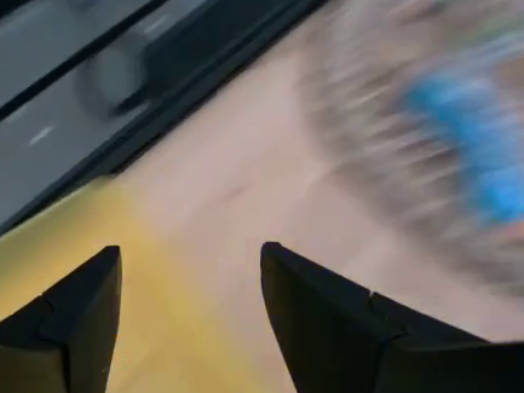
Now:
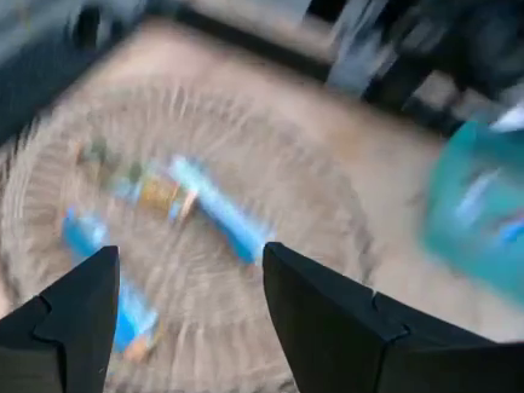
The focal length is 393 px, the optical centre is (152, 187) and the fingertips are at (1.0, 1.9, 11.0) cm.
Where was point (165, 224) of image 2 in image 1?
out of view
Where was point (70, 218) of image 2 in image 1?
[409, 80]
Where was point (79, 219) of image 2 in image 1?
[420, 80]
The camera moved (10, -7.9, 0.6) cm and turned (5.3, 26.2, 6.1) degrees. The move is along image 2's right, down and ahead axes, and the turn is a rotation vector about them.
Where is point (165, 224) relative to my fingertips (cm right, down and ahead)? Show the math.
Same point in image 1: out of view, so can't triangulate
Depth by eye ≈ 37.3 cm
Right of the camera = (x − centre x) × depth / focal length = (165 − 152) × 37.3 / 393 = 1.2 cm
Down from the camera = (y − centre y) × depth / focal length = (224 − 187) × 37.3 / 393 = 3.5 cm
From the fingertips = (right, down, depth) − fingertips = (1.2, 3.5, 37.3) − (1.0, 1.9, 11.0) = (0.2, 1.6, 26.3) cm
If I closed now, would that point be between the fingertips? no
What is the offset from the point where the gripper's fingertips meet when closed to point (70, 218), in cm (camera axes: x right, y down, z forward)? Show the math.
Same point in image 1: (409, 80)
Lens distortion: small
Without the rotation = (409, 80) rotated by (-5.3, -26.2, -6.1) degrees = (189, 118)
Parallax in x = 189 − 70 = 119 px
Pixels from centre = 189 − 152 = 37 px
Depth = (focal length × move right − pixels from centre × move ahead) / parallax = (393 × 10 − 37 × 0.6) / 119 = (3930 − 22.2) / 119 = 3907.8 / 119 = 32.8 cm
Right of the camera = (x − centre x) × depth / focal length = (70 − 152) × 32.8 / 393 = -6.8 cm
Down from the camera = (y − centre y) × depth / focal length = (218 − 187) × 32.8 / 393 = 2.6 cm
From the fingertips = (right, down, depth) − fingertips = (-6.8, 2.6, 32.8) − (1.0, 1.9, 11.0) = (-7.8, 0.7, 21.8) cm
If I closed now, would that point be between the fingertips? no
